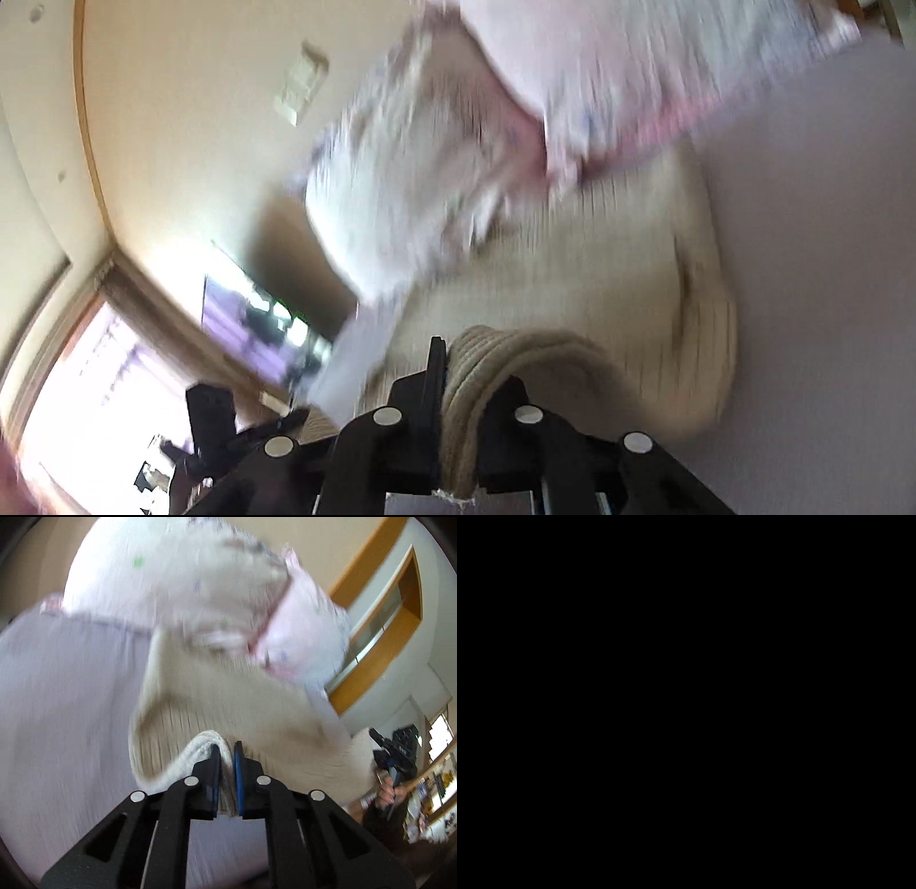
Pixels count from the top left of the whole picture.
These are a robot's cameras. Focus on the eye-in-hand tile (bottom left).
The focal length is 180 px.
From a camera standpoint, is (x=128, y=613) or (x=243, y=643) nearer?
(x=128, y=613)

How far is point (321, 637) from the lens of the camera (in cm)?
46.7

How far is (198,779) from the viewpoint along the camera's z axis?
0.081m

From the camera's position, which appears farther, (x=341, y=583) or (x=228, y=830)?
(x=341, y=583)

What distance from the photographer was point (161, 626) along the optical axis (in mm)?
301

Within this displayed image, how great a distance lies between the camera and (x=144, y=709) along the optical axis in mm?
181

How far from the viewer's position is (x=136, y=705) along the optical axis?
0.189m

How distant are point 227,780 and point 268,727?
8.21 inches

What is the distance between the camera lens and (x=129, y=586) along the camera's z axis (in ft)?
0.711

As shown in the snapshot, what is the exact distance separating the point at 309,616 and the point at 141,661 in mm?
463

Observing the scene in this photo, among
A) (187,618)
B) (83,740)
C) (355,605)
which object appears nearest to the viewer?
(83,740)

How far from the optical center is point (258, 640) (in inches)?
18.47

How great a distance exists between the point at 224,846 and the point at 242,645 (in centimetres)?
40.3

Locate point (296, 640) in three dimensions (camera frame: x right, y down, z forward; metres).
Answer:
(0.208, -0.192, 0.458)

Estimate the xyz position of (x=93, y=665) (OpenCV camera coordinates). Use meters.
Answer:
(-0.178, -0.054, 0.181)

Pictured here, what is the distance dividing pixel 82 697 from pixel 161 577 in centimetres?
23.8

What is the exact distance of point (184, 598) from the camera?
0.276 metres
